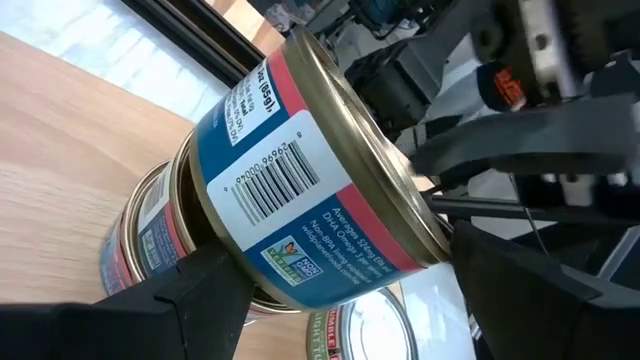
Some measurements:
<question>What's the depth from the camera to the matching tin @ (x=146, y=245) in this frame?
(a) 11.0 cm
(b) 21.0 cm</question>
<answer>a</answer>
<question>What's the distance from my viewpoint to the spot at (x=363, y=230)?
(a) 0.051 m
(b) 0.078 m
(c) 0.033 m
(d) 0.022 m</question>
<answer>b</answer>
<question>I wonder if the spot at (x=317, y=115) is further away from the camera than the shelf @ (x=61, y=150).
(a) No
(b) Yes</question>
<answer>a</answer>
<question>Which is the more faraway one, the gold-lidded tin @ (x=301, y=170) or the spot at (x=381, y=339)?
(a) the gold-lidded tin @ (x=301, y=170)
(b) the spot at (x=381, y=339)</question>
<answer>b</answer>
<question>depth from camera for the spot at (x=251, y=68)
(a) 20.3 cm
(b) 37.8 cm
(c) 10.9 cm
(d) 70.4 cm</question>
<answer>b</answer>
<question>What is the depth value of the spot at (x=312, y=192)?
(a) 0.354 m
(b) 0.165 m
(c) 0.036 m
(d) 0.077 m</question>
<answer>d</answer>
